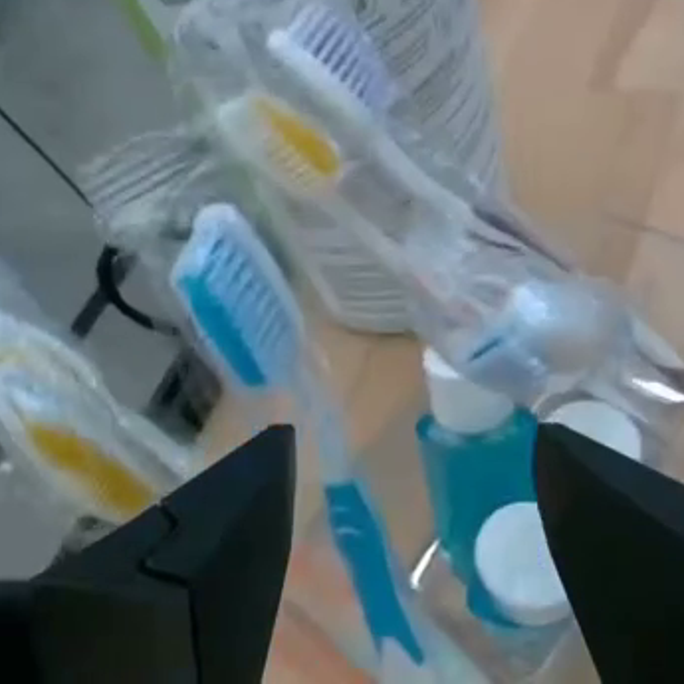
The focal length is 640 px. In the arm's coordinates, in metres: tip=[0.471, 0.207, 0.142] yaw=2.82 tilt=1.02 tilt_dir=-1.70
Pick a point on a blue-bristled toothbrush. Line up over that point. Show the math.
Blue-bristled toothbrush: at (338, 506)
Spot straight below the gripper: (509, 626)
Offset right in the picture ≈ -0.023 m
Offset up in the picture ≈ 0.004 m
Picture right, in the arm's axes = (cos(yaw), sin(yaw)) = (cos(2.82), sin(2.82)) = (-0.949, 0.316)
Picture up, in the arm's axes = (-sin(yaw), cos(yaw)) = (-0.316, -0.949)
Move = offset right × picture right + offset up × picture up = -0.023 × (-0.949, 0.316) + 0.004 × (-0.316, -0.949) = (0.021, -0.011) m
Target = tip + move = (0.471, 0.207) + (0.021, -0.011) = (0.492, 0.196) m
Distance to move = √(0.021² + (-0.011)²) = 0.024 m
Lined up before moving (within 0.02 m)? 0.024 ≥ 0.02, so no
